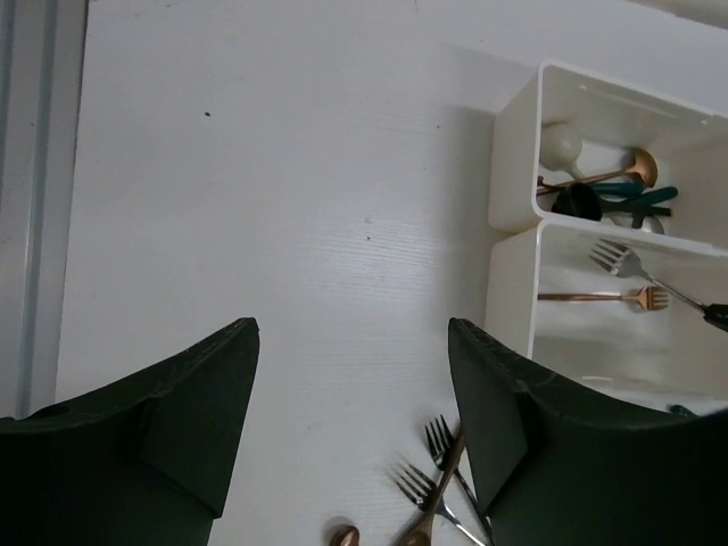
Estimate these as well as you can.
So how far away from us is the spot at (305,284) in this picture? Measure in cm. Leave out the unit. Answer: 39.8
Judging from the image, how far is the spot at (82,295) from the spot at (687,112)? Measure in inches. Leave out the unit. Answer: 22.5
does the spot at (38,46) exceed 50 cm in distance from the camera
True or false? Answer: False
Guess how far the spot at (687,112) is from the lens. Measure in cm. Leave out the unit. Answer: 42.9
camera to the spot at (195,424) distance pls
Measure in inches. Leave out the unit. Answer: 3.8
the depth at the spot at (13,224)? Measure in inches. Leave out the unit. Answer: 13.8
